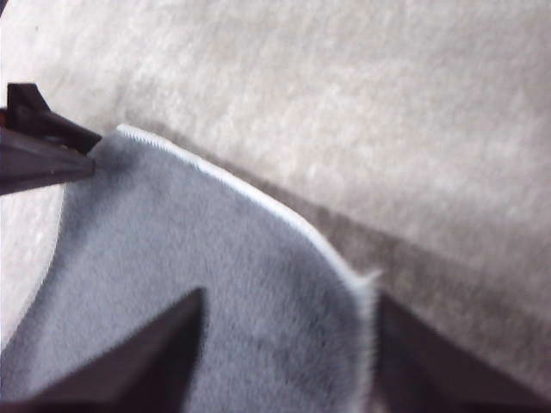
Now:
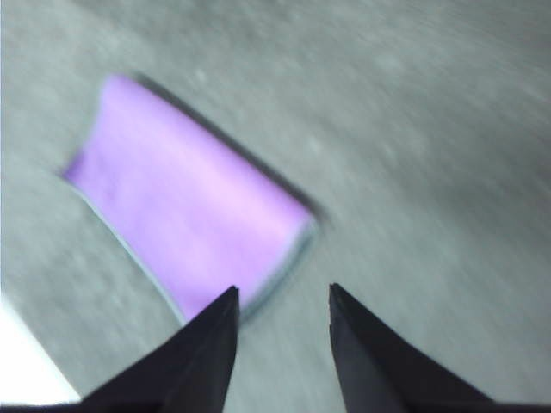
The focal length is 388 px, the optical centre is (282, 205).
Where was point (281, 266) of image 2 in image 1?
out of view
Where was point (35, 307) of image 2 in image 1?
out of view
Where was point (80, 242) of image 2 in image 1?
out of view
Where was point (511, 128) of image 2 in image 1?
out of view
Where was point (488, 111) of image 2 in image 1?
out of view
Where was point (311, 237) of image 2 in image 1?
out of view
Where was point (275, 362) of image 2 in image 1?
out of view
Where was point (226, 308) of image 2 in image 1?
on the gripper
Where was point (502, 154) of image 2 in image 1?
out of view
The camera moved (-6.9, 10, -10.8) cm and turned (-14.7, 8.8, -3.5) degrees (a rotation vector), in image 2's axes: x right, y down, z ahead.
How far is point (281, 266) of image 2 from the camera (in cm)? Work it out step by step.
Match in image 1: out of view, so can't triangulate
Estimated depth ≈ 27.3 cm
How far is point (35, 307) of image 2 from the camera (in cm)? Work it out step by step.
Match in image 1: out of view, so can't triangulate
Estimated depth ≈ 38.6 cm
